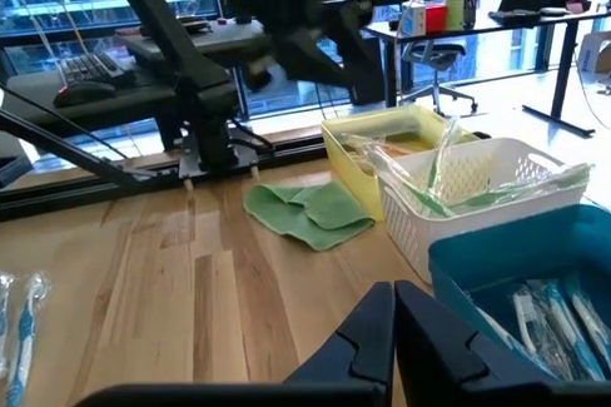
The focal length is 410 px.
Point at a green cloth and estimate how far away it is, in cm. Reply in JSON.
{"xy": [314, 213], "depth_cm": 53.5}
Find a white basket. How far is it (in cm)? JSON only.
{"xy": [515, 162], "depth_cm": 50.6}
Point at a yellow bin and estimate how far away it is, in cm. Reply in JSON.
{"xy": [403, 119], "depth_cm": 74.4}
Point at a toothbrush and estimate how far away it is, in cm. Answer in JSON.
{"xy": [35, 287], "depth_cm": 44.0}
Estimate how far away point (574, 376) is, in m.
0.30
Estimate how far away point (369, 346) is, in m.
0.07
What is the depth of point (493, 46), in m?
3.88
